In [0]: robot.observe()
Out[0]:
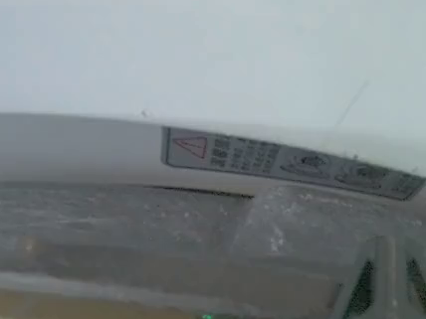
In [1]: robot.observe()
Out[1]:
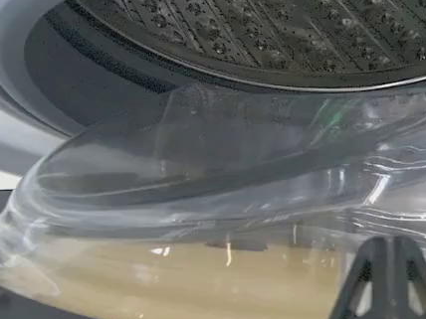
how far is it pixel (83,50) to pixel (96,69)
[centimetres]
about 1.4 cm
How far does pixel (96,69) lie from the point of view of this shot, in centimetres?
about 36.9 cm
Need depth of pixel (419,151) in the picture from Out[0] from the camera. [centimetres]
about 10.4 cm
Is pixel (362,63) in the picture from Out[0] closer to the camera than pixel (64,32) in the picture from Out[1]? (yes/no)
yes
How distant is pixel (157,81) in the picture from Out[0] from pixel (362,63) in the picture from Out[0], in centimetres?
about 4.1 cm
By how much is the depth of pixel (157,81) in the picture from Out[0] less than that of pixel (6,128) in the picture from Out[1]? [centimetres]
26.7 cm
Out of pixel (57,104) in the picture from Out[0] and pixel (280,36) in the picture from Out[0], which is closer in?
pixel (280,36) in the picture from Out[0]
